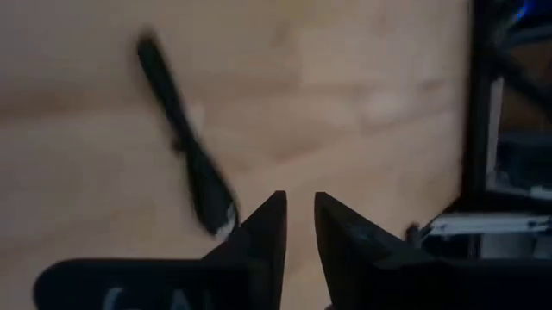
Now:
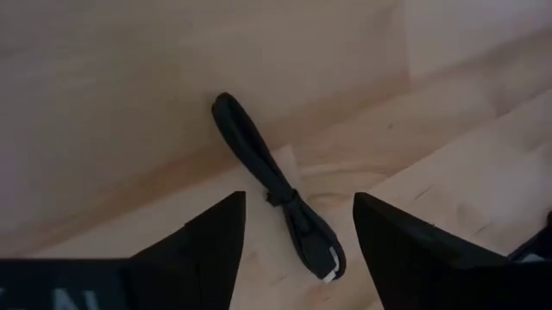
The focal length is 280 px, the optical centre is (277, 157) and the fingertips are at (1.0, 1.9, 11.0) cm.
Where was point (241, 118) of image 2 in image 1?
[161, 61]
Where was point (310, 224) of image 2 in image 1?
[211, 174]
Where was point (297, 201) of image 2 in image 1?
[199, 151]
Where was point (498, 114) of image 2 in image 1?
[363, 131]
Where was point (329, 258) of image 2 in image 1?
[223, 211]
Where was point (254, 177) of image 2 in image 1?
[168, 120]
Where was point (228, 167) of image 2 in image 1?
[142, 106]
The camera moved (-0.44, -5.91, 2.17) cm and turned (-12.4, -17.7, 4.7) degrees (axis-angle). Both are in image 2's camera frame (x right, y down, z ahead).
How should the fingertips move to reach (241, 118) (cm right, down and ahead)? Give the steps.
Match in image 1: (161, 61)
Lens distortion: small
Corrected for the turn = (161, 61) rotated by (12.4, 17.7, -4.7) degrees = (238, 5)
Parallax in y = 5 - 118 = -113 px
Pixels from centre = 5 - 157 = -152 px
Depth = (focal length * move down - pixels from centre * move ahead) / parallax = (280 * (-5.91) - (-152) * 2.17) / (-113) = (-1654.8 - (-329.84)) / (-113) = -1324.96 / (-113) = 11.7 cm
Right of the camera = (x - centre x) * depth / focal length = (241 - 277) * 11.7 / 280 = -1.5 cm
Down from the camera = (y - centre y) * depth / focal length = (118 - 157) * 11.7 / 280 = -1.6 cm
Offset = (right, down, depth) - fingertips = (-1.5, -1.6, 11.7) - (1.0, 1.9, 11.0) = (-2.5, -3.5, 0.7) cm
Between the fingers? no
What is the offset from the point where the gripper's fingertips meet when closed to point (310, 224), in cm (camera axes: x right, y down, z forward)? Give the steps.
Match in image 1: (211, 174)
Lens distortion: small
Corrected for the turn = (211, 174) rotated by (12.4, 17.7, -4.7) degrees = (298, 115)
Parallax in y = 115 - 224 = -109 px
Pixels from centre = 115 - 157 = -42 px
Depth = (focal length * move down - pixels from centre * move ahead) / parallax = (280 * (-5.91) - (-42) * 2.17) / (-109) = (-1654.8 - (-91.14)) / (-109) = -1563.66 / (-109) = 14.3 cm
Right of the camera = (x - centre x) * depth / focal length = (310 - 277) * 14.3 / 280 = 1.7 cm
Down from the camera = (y - centre y) * depth / focal length = (224 - 157) * 14.3 / 280 = 3.4 cm
Offset = (right, down, depth) - fingertips = (1.7, 3.4, 14.3) - (1.0, 1.9, 11.0) = (0.7, 1.5, 3.3) cm
Between the fingers? no
